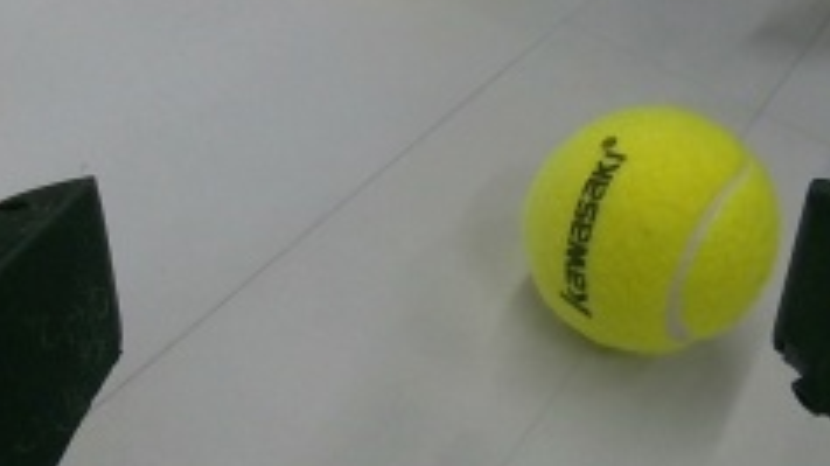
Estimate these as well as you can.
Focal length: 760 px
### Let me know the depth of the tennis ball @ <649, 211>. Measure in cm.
~18.2 centimeters

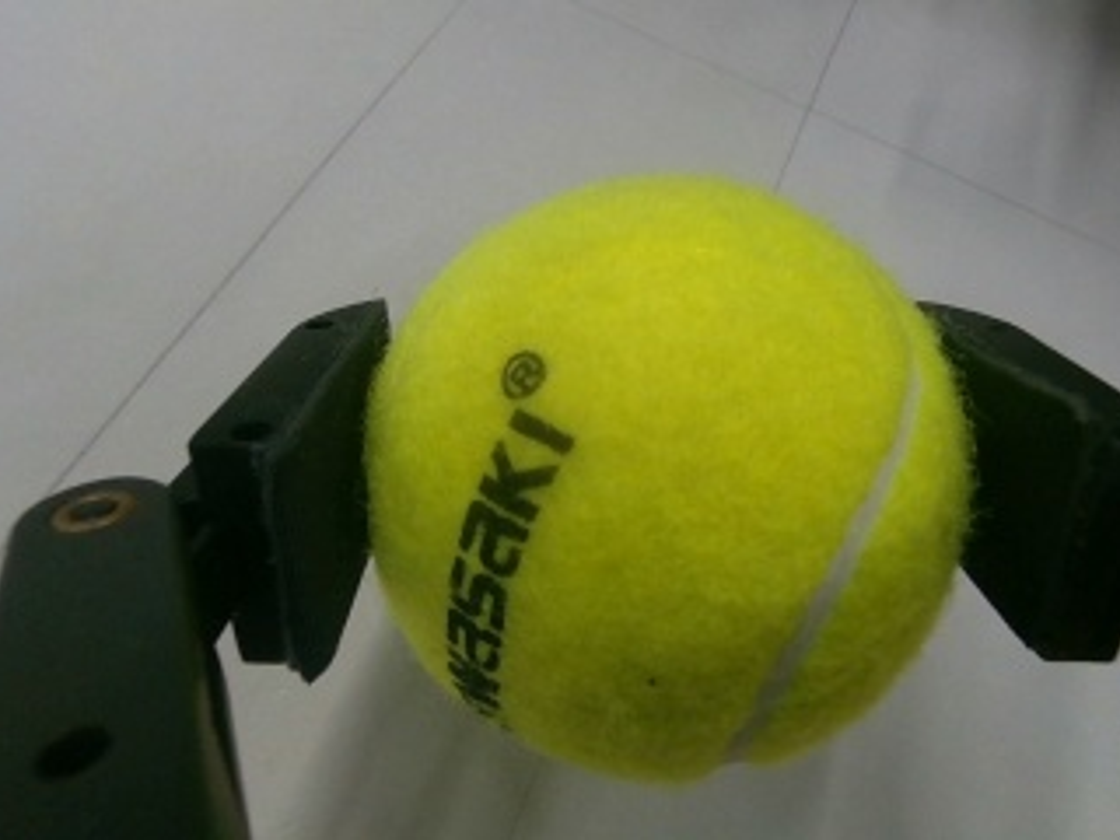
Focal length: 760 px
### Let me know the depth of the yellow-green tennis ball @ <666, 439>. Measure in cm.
~6.9 centimeters

